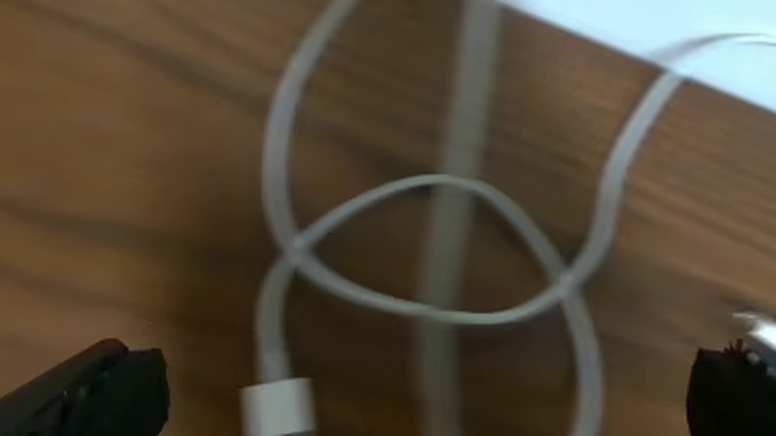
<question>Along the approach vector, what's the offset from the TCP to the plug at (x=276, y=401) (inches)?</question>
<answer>Still 2.4 inches.</answer>
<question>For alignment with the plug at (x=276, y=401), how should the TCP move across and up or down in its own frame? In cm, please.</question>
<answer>You'd move 4.1 centimetres to the left and 7.1 centimetres down.</answer>
